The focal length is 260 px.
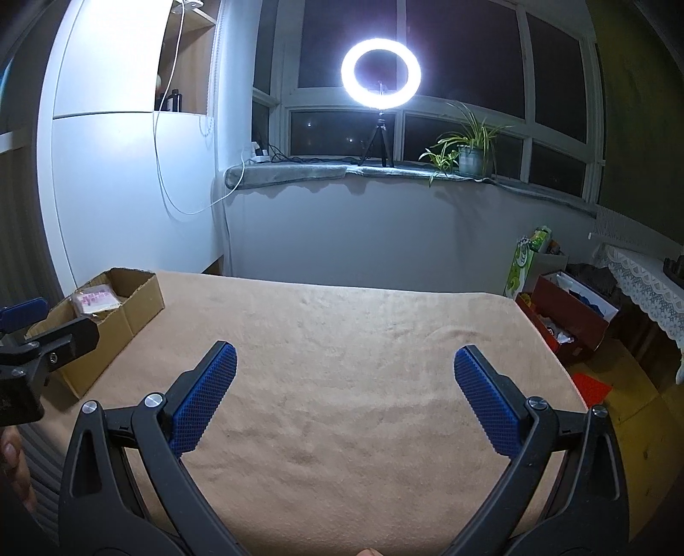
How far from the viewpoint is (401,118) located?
1.334m

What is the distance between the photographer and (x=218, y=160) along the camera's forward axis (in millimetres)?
800

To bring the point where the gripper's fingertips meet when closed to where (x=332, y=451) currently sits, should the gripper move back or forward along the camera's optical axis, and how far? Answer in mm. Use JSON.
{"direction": "forward", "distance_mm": 72}

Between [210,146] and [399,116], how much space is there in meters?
1.082

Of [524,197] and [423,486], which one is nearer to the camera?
[423,486]

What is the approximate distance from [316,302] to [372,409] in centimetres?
22.1

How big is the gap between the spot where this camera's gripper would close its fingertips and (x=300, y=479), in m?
0.154

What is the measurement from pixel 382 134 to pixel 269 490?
920 mm

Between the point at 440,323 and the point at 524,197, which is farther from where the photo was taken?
the point at 524,197

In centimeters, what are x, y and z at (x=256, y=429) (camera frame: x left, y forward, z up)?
(8.6, 21.5, -15.7)

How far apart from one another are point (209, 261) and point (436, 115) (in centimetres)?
142.8

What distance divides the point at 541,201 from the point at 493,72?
1.106 meters

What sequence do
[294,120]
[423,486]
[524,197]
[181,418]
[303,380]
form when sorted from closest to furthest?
[181,418]
[423,486]
[303,380]
[524,197]
[294,120]

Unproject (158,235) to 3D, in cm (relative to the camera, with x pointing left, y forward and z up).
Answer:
(49.0, 56.7, 9.1)

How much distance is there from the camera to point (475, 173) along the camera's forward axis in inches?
29.46

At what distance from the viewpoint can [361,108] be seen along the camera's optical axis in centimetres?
132.6

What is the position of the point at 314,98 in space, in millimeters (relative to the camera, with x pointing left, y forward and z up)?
(170, 1312, 1009)

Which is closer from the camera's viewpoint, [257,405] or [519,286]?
[257,405]

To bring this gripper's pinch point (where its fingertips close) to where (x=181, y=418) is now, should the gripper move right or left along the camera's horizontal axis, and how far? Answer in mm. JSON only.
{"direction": "left", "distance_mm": 51}

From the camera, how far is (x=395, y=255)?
0.879 meters

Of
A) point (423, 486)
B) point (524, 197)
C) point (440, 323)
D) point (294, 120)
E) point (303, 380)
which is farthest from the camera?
point (294, 120)

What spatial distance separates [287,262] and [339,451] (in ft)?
2.533

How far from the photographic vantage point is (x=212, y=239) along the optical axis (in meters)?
0.858

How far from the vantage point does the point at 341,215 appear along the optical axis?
84.3 centimetres

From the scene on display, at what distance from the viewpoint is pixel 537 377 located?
25.8cm

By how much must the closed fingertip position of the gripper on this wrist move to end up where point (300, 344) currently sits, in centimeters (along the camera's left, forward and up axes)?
(5.9, 21.1, -6.4)

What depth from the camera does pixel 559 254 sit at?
748 mm
